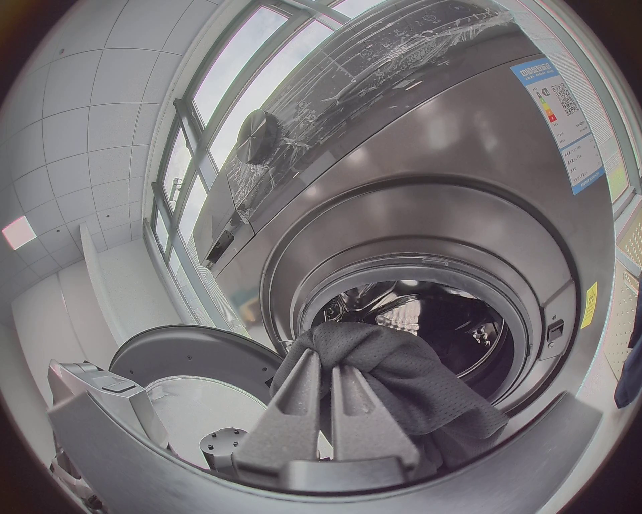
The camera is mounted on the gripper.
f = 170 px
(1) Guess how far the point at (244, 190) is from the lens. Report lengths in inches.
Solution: 7.5 inches.
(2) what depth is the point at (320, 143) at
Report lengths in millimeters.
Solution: 134 millimeters.
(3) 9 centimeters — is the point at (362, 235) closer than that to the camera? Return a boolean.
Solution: False
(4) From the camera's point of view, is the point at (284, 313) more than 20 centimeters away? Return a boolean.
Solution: True
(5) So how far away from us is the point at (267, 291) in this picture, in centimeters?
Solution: 25.8 centimeters.
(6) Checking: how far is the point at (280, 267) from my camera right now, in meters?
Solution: 0.226 meters.
